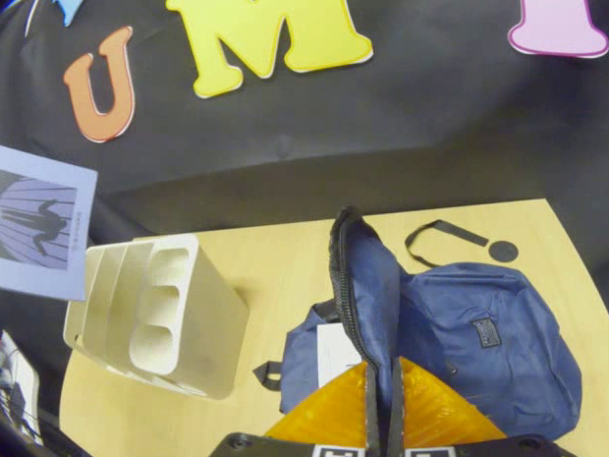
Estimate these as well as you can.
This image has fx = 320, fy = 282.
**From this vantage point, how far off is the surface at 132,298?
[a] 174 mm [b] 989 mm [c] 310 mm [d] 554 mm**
d

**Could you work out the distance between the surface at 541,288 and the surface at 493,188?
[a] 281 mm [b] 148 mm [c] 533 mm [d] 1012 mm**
a

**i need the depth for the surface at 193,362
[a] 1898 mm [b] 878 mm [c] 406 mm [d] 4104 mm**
c

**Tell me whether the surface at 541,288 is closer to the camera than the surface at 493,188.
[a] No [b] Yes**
b

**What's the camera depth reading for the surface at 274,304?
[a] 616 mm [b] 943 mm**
a

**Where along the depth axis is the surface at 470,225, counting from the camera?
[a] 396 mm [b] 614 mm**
b

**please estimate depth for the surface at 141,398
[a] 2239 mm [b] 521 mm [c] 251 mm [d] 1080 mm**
b

